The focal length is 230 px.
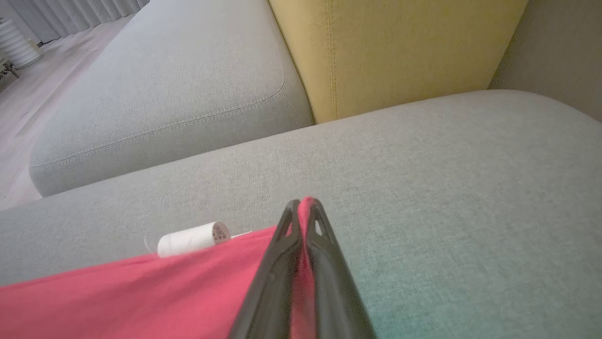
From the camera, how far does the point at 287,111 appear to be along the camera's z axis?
0.42 m

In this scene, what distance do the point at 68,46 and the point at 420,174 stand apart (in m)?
3.57

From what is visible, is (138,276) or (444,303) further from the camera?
(138,276)

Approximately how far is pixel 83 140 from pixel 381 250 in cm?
51.2

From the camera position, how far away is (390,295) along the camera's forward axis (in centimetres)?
14.2

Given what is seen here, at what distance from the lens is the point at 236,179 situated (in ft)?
0.76

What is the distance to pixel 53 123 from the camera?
42.8 cm

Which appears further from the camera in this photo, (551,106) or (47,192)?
(47,192)

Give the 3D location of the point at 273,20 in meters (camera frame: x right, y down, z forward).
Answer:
(-0.078, -0.478, 0.648)

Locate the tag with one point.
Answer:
[193,238]

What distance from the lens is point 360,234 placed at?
0.558ft

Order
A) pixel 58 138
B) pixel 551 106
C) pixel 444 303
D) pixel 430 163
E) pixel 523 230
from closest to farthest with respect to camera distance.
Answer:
pixel 444 303 → pixel 523 230 → pixel 430 163 → pixel 551 106 → pixel 58 138

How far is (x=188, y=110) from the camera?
1.282 ft

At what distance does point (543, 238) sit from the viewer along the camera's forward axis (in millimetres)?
151

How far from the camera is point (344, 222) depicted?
17.8 cm

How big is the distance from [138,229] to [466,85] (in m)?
0.48

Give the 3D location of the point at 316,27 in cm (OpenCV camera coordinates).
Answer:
(1.9, -21.0, 29.8)

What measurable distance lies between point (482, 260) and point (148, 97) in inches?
20.35
